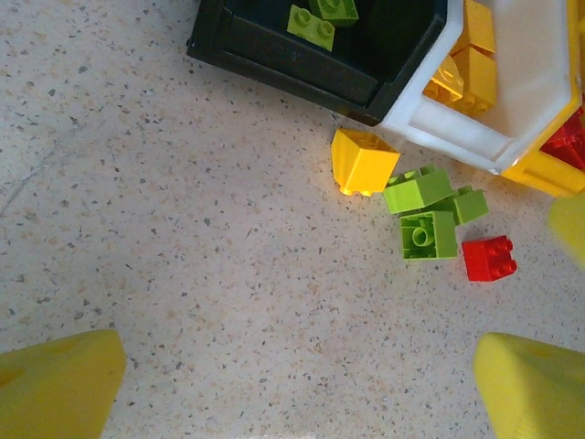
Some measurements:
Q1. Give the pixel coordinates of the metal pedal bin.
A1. Not in the image.

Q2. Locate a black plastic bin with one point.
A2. (292, 59)

